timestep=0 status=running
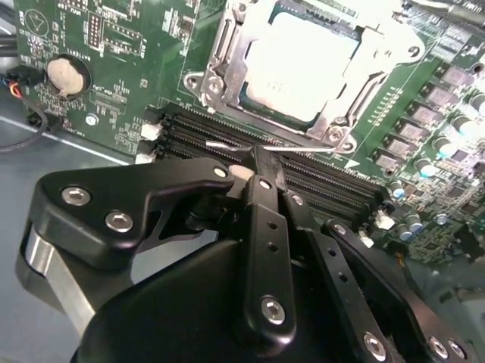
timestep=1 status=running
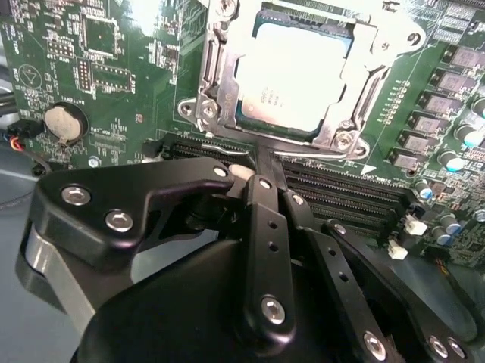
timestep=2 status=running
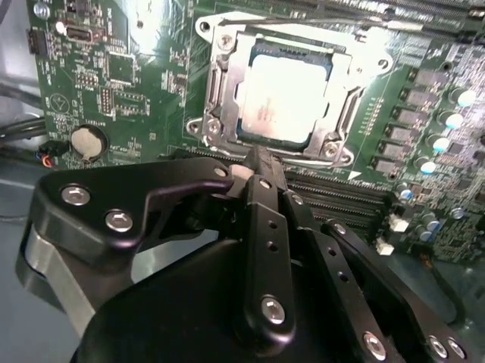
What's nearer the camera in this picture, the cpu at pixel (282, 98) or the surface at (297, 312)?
The surface at (297, 312)
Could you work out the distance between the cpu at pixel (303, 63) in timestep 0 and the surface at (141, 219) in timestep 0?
110 millimeters
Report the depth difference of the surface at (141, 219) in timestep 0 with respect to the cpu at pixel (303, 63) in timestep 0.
-69 millimeters
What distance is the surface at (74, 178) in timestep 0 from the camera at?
75 millimeters
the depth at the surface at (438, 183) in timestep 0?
181 millimeters
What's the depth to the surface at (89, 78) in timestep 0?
168 millimeters
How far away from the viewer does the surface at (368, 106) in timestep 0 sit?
160 millimeters
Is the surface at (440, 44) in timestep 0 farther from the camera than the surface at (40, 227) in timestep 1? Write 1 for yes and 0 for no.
1
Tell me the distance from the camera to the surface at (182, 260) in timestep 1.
75 millimeters
